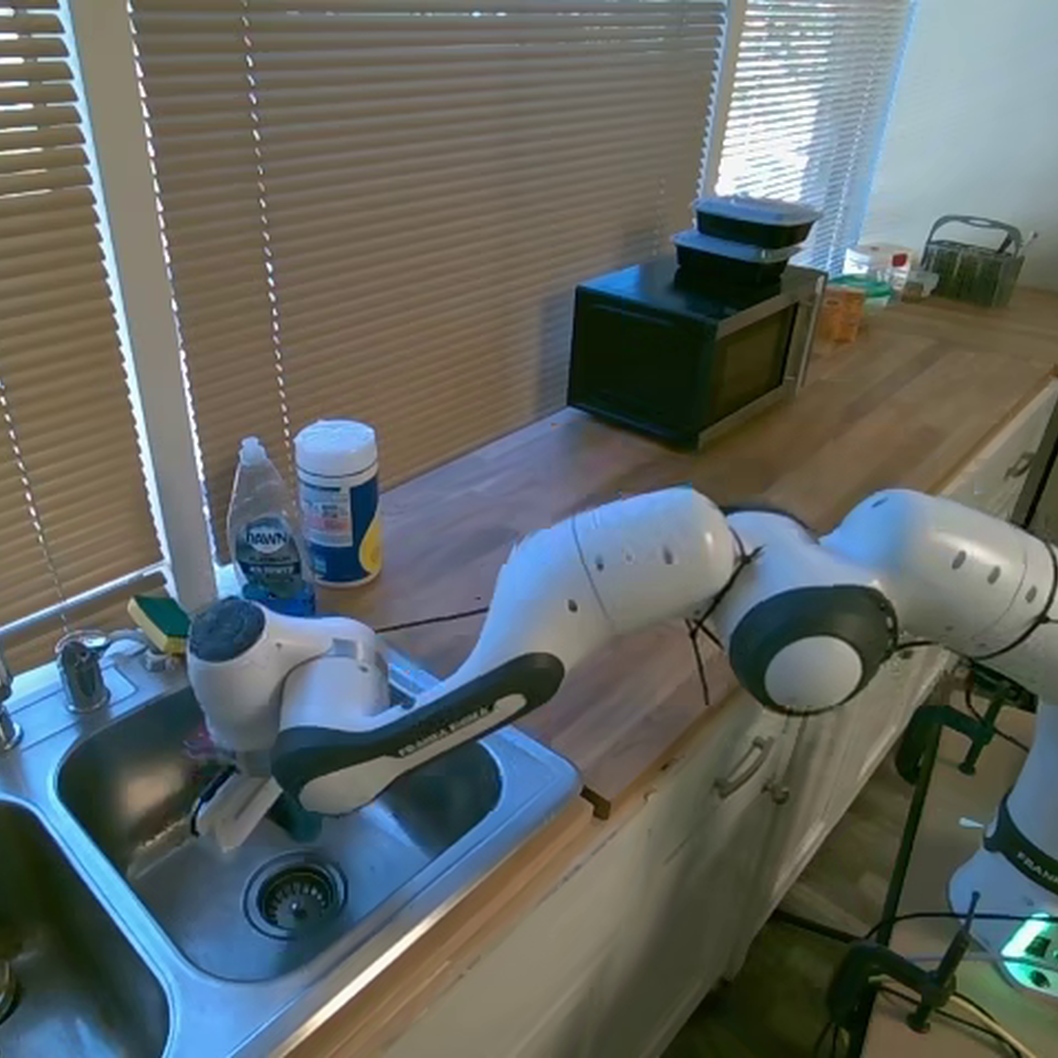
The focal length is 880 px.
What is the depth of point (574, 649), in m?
0.70
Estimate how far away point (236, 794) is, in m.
0.84
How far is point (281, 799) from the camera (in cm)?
94.6
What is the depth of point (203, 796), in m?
0.82
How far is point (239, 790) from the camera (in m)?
0.84
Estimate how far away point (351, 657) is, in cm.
76.9
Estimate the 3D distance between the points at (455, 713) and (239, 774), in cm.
27.6
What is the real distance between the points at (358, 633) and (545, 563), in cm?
19.3
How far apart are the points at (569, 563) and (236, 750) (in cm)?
36.1
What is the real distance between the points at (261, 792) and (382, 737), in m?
0.25
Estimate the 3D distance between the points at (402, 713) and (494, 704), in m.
0.07
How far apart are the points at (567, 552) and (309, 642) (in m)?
0.24
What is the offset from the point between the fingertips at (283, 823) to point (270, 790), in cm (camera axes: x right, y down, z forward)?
0.1, -6.7, -10.0
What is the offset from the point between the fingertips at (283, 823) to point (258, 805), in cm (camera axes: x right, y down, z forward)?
-0.9, -5.4, -11.0
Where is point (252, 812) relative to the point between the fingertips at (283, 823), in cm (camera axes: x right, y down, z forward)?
-1.4, -5.0, -11.8
